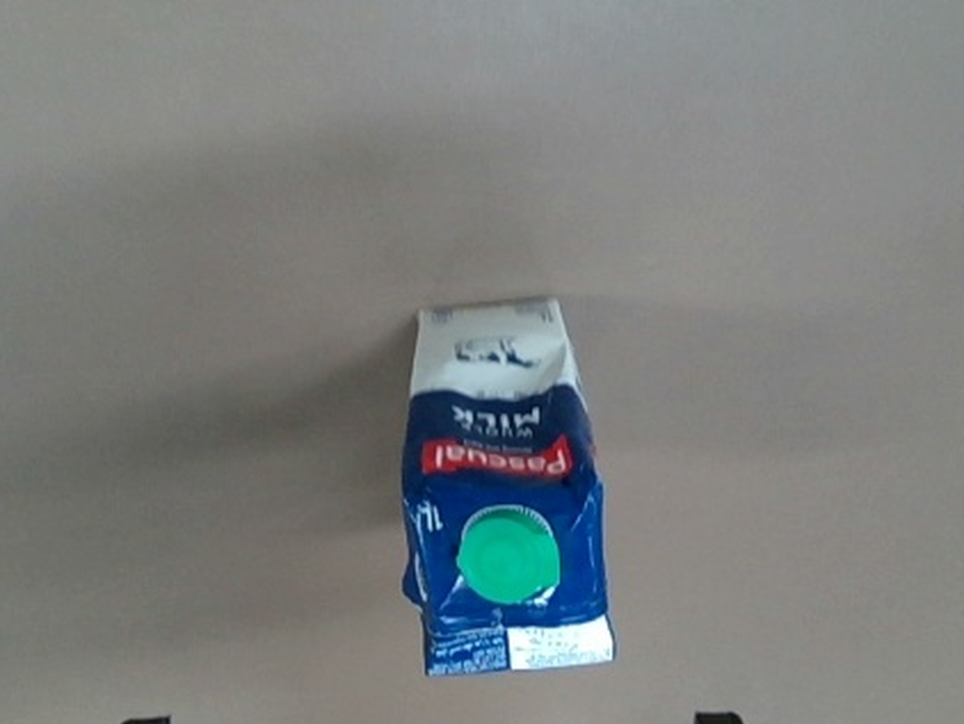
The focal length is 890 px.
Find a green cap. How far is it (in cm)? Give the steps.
Position in the image: (510, 562)
Opposite edges: (458, 556), (558, 556)
Apparent size = 558 - 458 = 100 px
True size ~ 3.3 cm
Distance = focal length * true size / apparent size = 890 * 3.3 / 100 = 29.4 cm
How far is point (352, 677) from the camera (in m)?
0.56
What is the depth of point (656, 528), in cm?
52.5
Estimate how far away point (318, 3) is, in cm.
41.3
